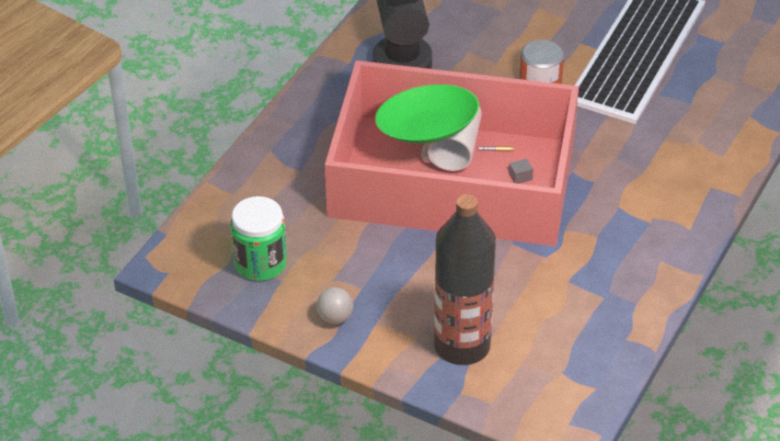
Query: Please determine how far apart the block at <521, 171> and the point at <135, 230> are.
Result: 1.18 metres
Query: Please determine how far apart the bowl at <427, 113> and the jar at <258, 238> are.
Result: 0.40 metres
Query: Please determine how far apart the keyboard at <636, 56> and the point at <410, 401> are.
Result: 0.88 metres
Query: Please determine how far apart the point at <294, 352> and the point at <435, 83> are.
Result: 0.57 metres
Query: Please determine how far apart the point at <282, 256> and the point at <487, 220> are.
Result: 0.34 metres
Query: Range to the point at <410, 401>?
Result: 2.87 metres
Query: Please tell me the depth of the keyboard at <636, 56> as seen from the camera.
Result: 3.40 metres
